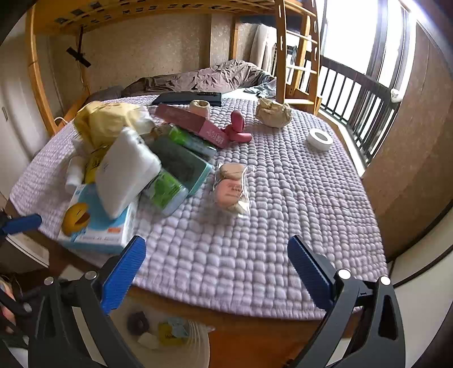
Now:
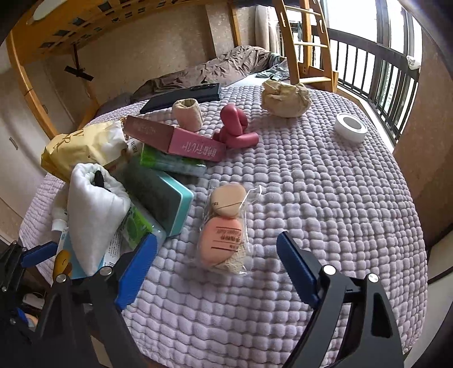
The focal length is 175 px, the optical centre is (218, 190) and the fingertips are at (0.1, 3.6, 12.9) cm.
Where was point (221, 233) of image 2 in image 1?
[231, 186]
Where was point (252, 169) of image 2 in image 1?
[247, 156]
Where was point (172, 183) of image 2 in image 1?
[197, 156]
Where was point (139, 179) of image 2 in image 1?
[167, 151]
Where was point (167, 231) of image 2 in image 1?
[188, 190]
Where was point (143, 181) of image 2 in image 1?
[171, 153]
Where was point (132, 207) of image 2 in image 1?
[162, 171]
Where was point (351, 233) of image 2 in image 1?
[314, 201]
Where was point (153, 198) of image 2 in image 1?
[179, 166]
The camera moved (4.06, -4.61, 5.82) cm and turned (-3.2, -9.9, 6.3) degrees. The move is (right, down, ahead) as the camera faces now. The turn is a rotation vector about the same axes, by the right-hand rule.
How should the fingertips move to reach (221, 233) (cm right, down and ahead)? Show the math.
In image 1: (231, 186)
Lens distortion: small
Without the rotation = (231, 186) rotated by (3.2, 9.9, -6.3) degrees = (261, 173)
Shift in y = 173 - 233 = -60 px
Pixels from centre = 173 - 190 = -17 px
Depth = (focal length × move down - pixels from centre × move ahead) / shift = (175 × (-4.61) - (-17) × 5.82) / (-60) = (-806.75 - (-98.94)) / (-60) = -707.81 / (-60) = 11.8 cm
Right of the camera = (x - centre x) × depth / focal length = (221 - 218) × 11.8 / 175 = 0.2 cm
Down from the camera = (y - centre y) × depth / focal length = (233 - 190) × 11.8 / 175 = 2.9 cm
From the fingertips = (right, down, depth) - fingertips = (0.2, 2.9, 11.8) - (0.1, 3.6, 12.9) = (0.1, -0.7, -1.1) cm
Is that point where the fingertips would close? yes
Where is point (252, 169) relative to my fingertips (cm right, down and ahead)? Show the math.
In image 1: (247, 156)
Lens distortion: small
Without the rotation = (247, 156) rotated by (3.2, 9.9, -6.3) degrees = (275, 139)
Shift in y = 139 - 169 = -30 px
Pixels from centre = 139 - 190 = -51 px
Depth = (focal length × move down - pixels from centre × move ahead) / shift = (175 × (-4.61) - (-51) × 5.82) / (-30) = (-806.75 - (-296.82)) / (-30) = -509.93 / (-30) = 17.0 cm
Right of the camera = (x - centre x) × depth / focal length = (252 - 218) × 17.0 / 175 = 3.3 cm
Down from the camera = (y - centre y) × depth / focal length = (169 - 190) × 17.0 / 175 = -2.0 cm
From the fingertips = (right, down, depth) - fingertips = (3.3, -2.0, 17.0) - (0.1, 3.6, 12.9) = (3.2, -5.6, 4.1) cm
Is that point where the fingertips would close? no
